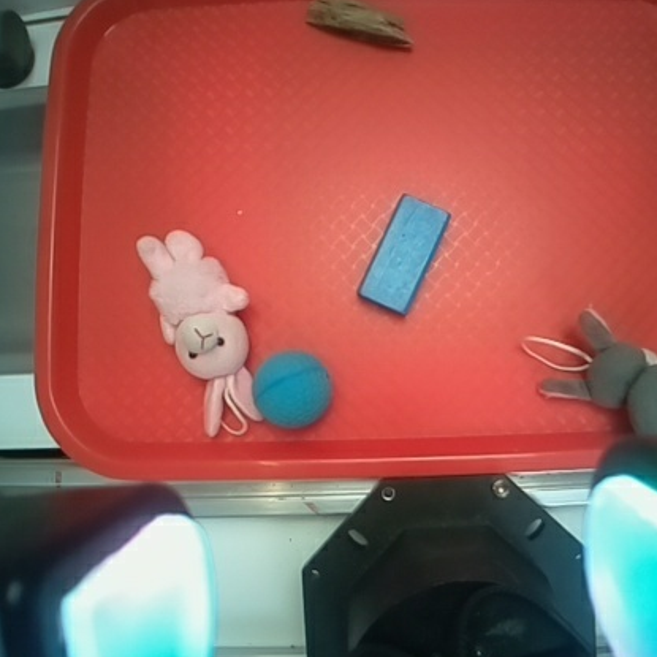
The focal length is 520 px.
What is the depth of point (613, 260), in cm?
29.5
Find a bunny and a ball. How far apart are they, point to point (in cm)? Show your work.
Bunny: pixel (201, 320), depth ≈ 25.8 cm
Ball: pixel (295, 390), depth ≈ 25.0 cm
Gap across the image ≈ 5.9 cm
Depth gap = 25.8 - 25.0 = 0.8 cm
Distance = sqrt(gap across the image^2 + depth gap^2) = sqrt(5.9^2 + 0.8^2) = 6.0 cm
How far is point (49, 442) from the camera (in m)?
0.282
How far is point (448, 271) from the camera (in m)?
0.293
